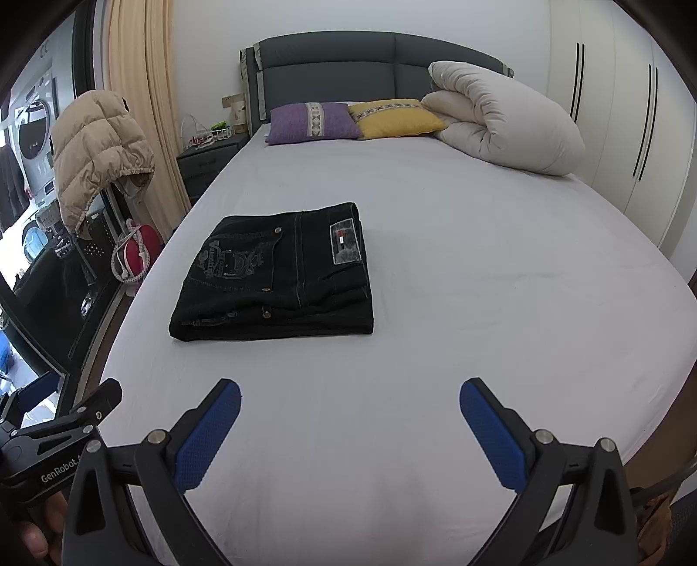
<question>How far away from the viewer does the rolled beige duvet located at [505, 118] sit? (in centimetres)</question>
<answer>67.4</answer>
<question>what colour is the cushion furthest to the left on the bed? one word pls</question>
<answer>purple</answer>
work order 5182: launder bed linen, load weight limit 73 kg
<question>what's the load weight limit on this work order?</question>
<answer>73 kg</answer>
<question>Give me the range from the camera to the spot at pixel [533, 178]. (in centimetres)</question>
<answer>73.6</answer>
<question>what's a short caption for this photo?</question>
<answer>folded black jeans on a bed</answer>
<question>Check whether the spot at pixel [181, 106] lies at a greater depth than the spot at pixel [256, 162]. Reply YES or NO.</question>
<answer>YES</answer>
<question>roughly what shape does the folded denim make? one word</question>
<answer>rectangle</answer>
